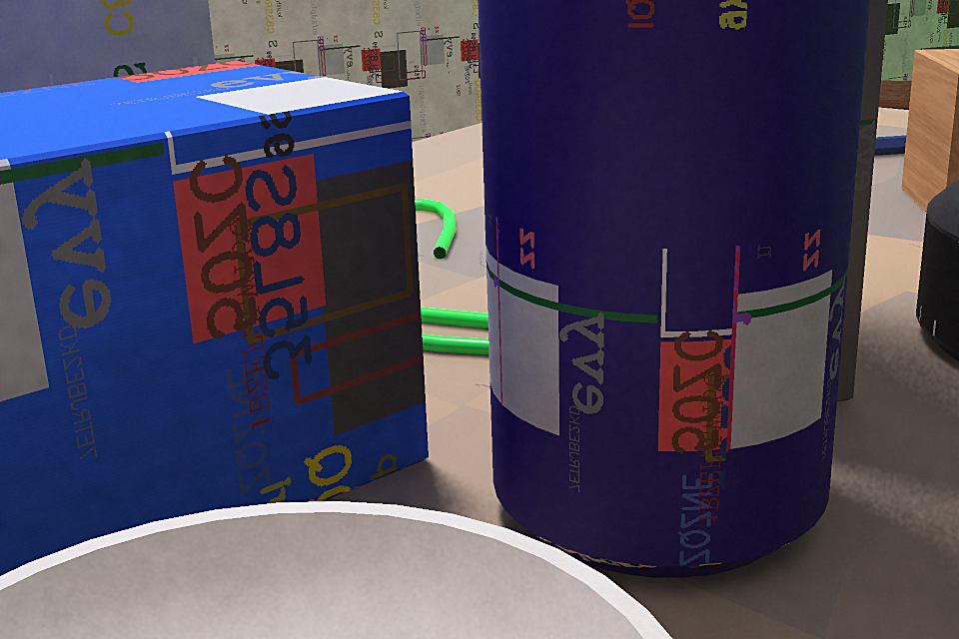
Between the spot at pixel (168, 94) and the spot at pixel (24, 438), the object deeper in the scene is the spot at pixel (168, 94).
The spot at pixel (286, 232) and the spot at pixel (195, 415) are 3.5cm apart.
The picture puts the spot at pixel (195, 415) at a depth of 20.1cm.
The spot at pixel (286, 232) lies at roughly 20.4cm from the camera.
The 3D distance between the spot at pixel (178, 100) and the spot at pixel (168, 94) comes to 0.8cm.
